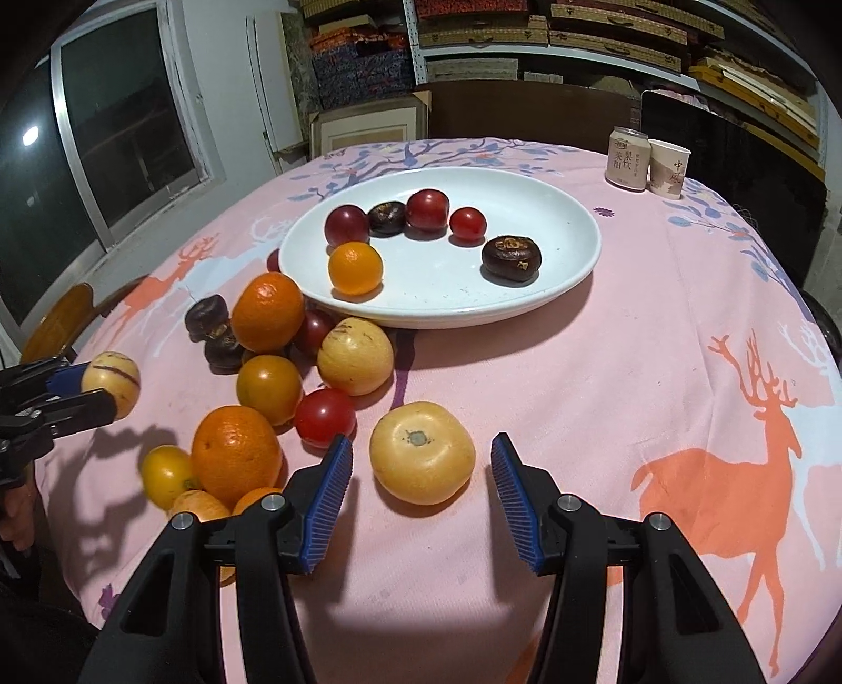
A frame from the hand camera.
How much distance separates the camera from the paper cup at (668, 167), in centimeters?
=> 30.2 cm
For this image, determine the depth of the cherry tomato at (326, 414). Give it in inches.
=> 5.7 in
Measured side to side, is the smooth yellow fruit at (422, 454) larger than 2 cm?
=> yes
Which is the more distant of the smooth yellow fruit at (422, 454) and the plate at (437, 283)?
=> the plate
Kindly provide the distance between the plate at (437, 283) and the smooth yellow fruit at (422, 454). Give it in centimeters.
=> 13.7 cm
